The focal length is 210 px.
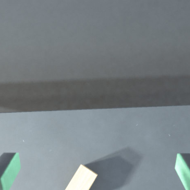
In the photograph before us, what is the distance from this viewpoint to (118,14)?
1.092 feet

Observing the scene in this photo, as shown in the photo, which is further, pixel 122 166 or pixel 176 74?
pixel 176 74

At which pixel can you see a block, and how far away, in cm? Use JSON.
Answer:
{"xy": [81, 180], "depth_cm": 28.6}

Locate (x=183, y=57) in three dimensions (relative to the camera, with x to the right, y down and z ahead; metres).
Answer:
(0.205, -0.086, 0.470)

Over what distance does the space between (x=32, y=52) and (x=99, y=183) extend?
28.9cm

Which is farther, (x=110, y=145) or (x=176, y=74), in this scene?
(x=176, y=74)

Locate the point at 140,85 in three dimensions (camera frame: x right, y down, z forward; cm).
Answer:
(13.5, -3.0, 61.8)

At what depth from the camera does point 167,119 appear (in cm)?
34.7

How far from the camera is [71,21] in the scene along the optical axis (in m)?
0.347

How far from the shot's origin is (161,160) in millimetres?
326

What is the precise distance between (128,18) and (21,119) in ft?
0.822

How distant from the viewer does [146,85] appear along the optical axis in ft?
2.053

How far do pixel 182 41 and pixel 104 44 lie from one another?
0.157 metres

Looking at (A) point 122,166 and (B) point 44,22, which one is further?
(B) point 44,22

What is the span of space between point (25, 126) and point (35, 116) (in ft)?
0.070

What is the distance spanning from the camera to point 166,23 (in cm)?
35.6

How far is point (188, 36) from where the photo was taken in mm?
394

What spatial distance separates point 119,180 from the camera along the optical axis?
31.9cm
